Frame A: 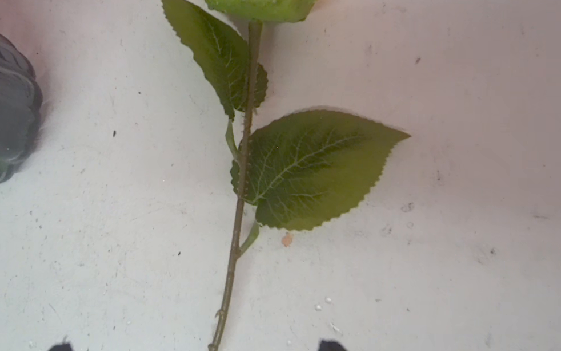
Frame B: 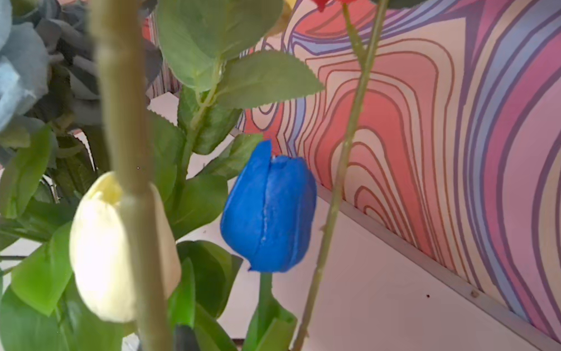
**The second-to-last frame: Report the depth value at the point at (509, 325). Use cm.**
roughly 21.7cm

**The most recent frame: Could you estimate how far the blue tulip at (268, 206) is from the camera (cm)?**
roughly 14.5cm

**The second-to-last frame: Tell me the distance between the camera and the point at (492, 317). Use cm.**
roughly 21.7cm

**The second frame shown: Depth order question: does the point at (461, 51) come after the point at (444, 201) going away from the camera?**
no

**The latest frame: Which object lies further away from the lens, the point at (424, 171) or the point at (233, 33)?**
the point at (424, 171)

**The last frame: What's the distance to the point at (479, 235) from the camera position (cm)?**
roughly 50.0cm

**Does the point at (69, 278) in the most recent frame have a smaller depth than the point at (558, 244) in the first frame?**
yes

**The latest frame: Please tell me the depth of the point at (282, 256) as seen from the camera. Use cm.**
roughly 14.7cm

